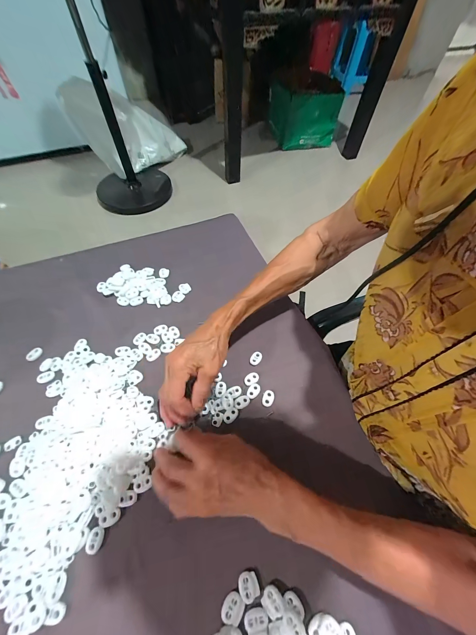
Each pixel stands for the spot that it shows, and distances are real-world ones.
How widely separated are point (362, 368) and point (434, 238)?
6.81 inches

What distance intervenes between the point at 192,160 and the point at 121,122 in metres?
0.46

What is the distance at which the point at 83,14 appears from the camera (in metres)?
1.15

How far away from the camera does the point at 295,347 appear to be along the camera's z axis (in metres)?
0.39

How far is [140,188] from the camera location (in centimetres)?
138.7

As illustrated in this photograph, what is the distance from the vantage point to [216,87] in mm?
1717

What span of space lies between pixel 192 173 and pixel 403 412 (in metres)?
1.70

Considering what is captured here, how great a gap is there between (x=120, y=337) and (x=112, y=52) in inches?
74.49

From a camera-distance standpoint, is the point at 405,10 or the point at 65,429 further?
the point at 405,10

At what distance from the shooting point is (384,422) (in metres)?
0.30

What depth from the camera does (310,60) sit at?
174.6 cm

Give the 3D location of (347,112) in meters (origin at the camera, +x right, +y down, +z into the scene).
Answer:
(0.962, -1.800, 2.192)

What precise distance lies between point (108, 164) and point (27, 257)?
2.681 ft

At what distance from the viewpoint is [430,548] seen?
21.0 centimetres

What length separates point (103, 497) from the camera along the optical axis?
0.28 m

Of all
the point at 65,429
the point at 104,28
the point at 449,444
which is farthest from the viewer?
the point at 104,28

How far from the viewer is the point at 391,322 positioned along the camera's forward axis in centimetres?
28.9

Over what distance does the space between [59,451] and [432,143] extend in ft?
1.60

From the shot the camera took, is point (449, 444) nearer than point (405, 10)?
Yes

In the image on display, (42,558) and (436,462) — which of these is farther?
(42,558)

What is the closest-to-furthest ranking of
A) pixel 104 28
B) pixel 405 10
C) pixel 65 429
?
1. pixel 65 429
2. pixel 405 10
3. pixel 104 28

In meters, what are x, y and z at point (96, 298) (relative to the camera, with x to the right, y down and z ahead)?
(-0.249, -0.034, 0.440)

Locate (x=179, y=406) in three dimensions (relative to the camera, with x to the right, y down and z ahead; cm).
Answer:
(-6.8, 10.2, 28.7)
